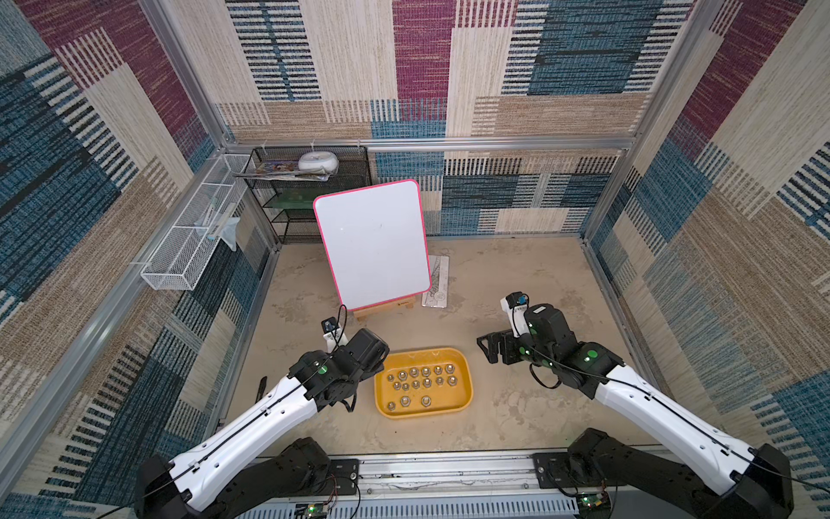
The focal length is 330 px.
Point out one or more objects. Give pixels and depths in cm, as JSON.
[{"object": "yellow plastic storage box", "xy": [426, 382], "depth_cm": 87.8}, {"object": "wooden whiteboard easel", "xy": [413, 302], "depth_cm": 101.6}, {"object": "magazine on shelf", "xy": [269, 171], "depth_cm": 92.5}, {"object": "white round device", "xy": [324, 161], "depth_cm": 90.1}, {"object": "white ruler package", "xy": [436, 296], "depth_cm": 105.5}, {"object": "black wire shelf rack", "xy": [286, 181], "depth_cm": 81.4}]
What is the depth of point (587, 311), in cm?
102.7
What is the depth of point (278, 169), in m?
0.934
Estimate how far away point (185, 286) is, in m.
0.656
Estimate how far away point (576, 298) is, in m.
1.060
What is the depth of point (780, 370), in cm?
60.7
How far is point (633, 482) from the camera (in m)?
0.572
